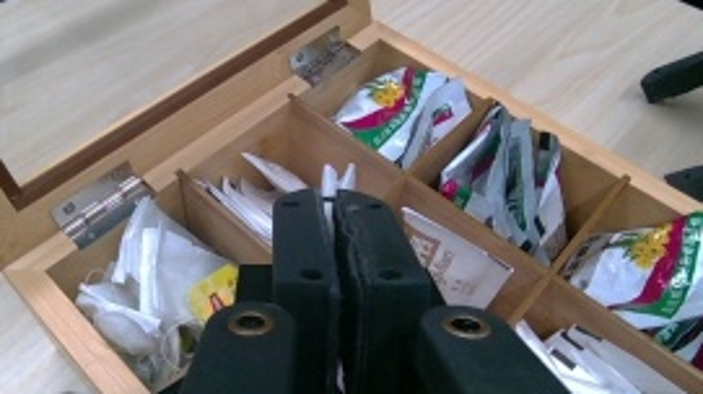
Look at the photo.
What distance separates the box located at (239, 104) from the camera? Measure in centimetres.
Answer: It's roughly 26.7 centimetres from the lens.
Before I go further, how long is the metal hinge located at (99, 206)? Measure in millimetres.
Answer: around 36 millimetres
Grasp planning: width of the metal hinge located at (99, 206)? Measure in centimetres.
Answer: That'd be about 1.8 centimetres.
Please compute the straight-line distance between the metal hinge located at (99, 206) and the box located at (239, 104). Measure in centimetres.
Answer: About 8.1 centimetres, straight-line.
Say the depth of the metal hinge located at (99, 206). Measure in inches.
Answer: Estimated at 9.2 inches.
